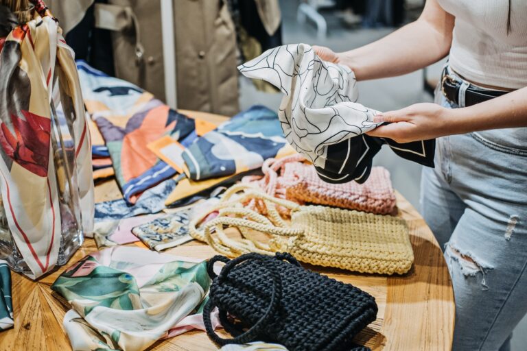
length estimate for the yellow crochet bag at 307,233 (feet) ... 1
